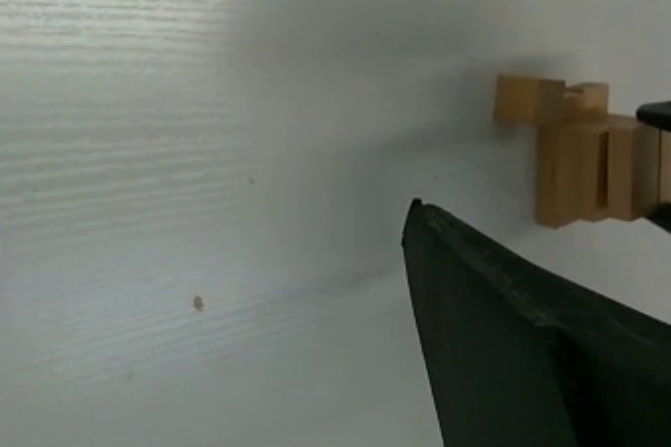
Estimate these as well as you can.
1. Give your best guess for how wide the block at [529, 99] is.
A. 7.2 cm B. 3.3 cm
B
